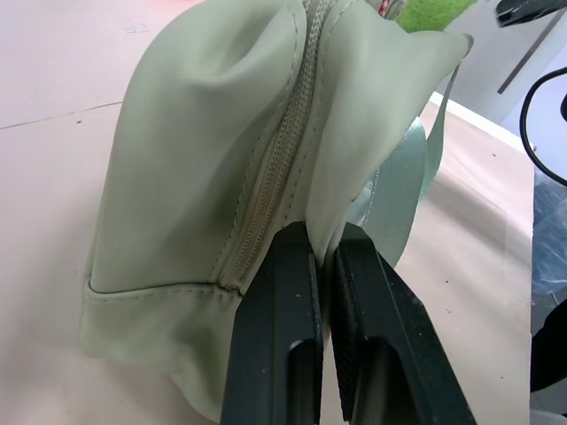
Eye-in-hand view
Tell me if the zipper at pixel (283, 159) is nearer to the camera than 20 centimetres. Format: JSON
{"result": true}

Tell me if the point at (487, 292) is nearer to the camera than 60 centimetres. Format: JSON
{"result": true}

Tell me if the point at (428, 319) is nearer to the camera than 3 centimetres. Format: JSON
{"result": false}

